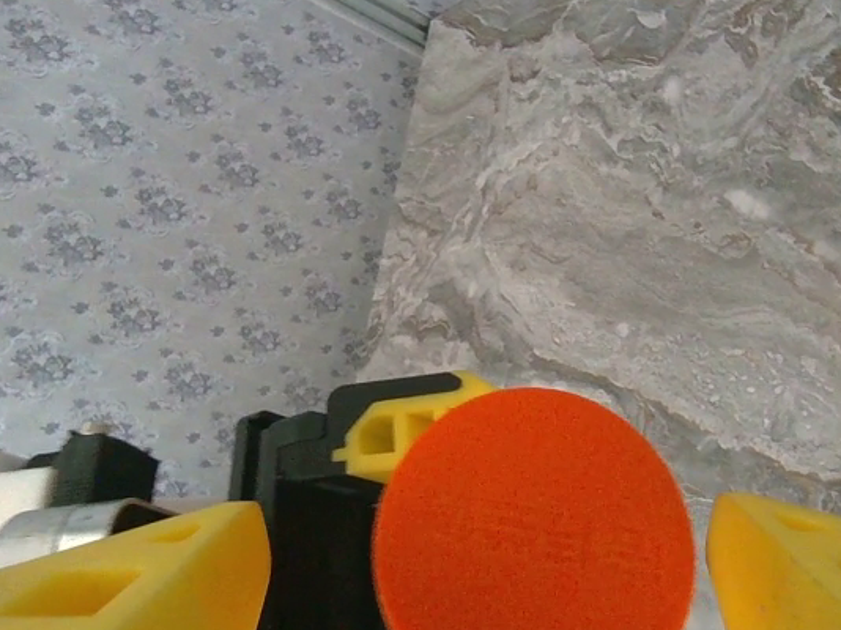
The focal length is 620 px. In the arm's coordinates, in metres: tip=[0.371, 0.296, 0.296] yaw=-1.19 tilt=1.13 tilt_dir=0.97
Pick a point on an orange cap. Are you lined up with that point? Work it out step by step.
Orange cap: at (533, 529)
Where the gripper would land, going straight down: (487, 528)
Offset right in the image: about 0.004 m
Offset up in the image: about -0.001 m
Image right, in the arm's axes = (cos(yaw), sin(yaw)) = (cos(-1.19), sin(-1.19)) = (0.372, -0.928)
Image up, in the arm's axes = (-sin(yaw), cos(yaw)) = (0.928, 0.372)
Move = offset right * image right + offset up * image up = 0.004 * (0.372, -0.928) + (-0.001) * (0.928, 0.372) = (0.001, -0.004) m
Goal = tip + move = (0.371, 0.296) + (0.001, -0.004) = (0.372, 0.292) m
Distance to move = sqrt(0.001^2 + (-0.004)^2) = 0.004 m
Lined up (within 0.02 m)? 0.004 < 0.02, so yes
